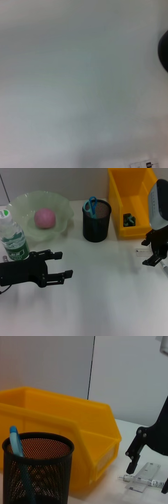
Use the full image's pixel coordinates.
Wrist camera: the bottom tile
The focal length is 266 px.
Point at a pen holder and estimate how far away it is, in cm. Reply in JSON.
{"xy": [36, 485], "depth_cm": 30.1}
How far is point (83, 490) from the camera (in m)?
0.43
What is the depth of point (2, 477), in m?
0.43
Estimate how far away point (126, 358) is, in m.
0.82
